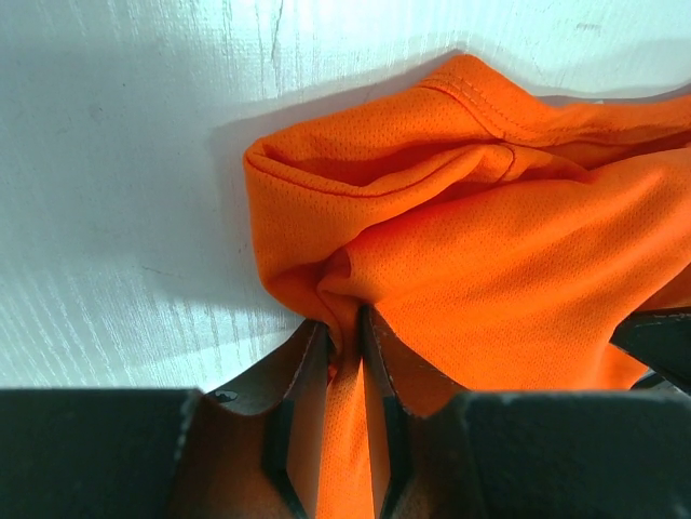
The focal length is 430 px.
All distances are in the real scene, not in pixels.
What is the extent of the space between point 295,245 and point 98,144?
2.05 inches

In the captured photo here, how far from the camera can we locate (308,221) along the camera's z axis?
11.4cm

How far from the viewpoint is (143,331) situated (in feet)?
0.393

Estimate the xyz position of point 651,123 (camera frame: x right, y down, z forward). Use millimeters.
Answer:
(114, -53, 157)

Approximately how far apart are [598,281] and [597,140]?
0.058m

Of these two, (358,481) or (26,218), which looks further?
(358,481)

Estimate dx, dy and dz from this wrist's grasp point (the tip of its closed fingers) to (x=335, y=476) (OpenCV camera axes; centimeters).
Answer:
(-0.3, 6.3, 1.1)

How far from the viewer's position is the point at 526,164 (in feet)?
0.455

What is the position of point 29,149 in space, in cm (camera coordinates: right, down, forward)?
(-6.3, -2.3, 8.2)

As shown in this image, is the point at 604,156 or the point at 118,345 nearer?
the point at 118,345

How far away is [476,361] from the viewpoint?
177 mm

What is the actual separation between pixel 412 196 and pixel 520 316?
0.080 metres

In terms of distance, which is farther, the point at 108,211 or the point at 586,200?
the point at 586,200

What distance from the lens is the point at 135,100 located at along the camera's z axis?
0.085m

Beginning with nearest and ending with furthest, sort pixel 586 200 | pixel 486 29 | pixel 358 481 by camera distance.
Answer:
pixel 486 29 → pixel 586 200 → pixel 358 481

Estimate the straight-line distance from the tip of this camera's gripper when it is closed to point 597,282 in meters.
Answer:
0.108

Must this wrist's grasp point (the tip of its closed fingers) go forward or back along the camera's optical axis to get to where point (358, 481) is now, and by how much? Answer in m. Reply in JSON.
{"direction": "forward", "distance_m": 0.024}

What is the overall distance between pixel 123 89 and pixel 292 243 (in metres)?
0.053

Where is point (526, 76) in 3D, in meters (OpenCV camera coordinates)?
(0.053, -0.056, 0.125)

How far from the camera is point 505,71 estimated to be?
0.397 ft

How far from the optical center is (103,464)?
0.097ft

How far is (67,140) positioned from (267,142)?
41 millimetres

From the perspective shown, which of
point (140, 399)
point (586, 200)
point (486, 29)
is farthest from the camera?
point (586, 200)

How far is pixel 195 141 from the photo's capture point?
9.5 centimetres

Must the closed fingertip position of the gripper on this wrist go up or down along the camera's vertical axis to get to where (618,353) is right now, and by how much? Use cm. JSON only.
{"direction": "down", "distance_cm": 3.0}

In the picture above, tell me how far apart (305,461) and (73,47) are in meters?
0.085

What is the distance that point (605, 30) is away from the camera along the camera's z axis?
0.419ft
